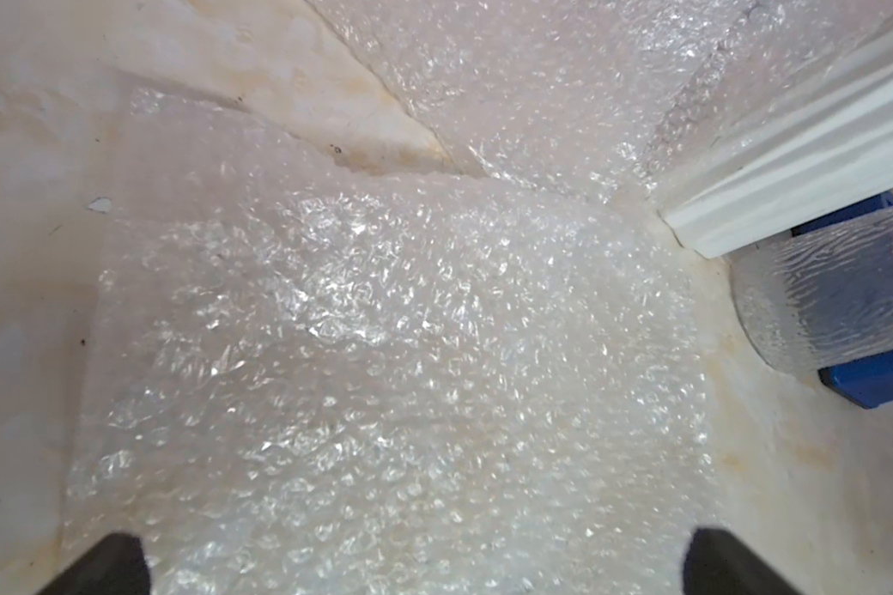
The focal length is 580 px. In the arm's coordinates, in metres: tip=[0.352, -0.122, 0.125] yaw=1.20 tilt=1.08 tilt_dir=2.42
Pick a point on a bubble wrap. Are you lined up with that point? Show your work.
Bubble wrap: at (396, 442)
Where the gripper would land if lowered vertically: (215, 570)
Gap right in the image ~ 0.063 m
Gap up in the image ~ 0.042 m
Image right, in the arm's axes = (cos(yaw), sin(yaw)) = (cos(1.20), sin(1.20)) = (0.362, 0.932)
Image up, in the arm's axes = (-sin(yaw), cos(yaw)) = (-0.932, 0.362)
Move = gap right * image right + gap up * image up = 0.063 * (0.362, 0.932) + 0.042 * (-0.932, 0.362) = (-0.016, 0.074) m
Goal = tip + move = (0.352, -0.122) + (-0.016, 0.074) = (0.336, -0.048) m
Length of the move = sqrt((-0.016)**2 + 0.074**2) = 0.076 m
Lined up (within 0.02 m)? 0.076 >= 0.02, so no
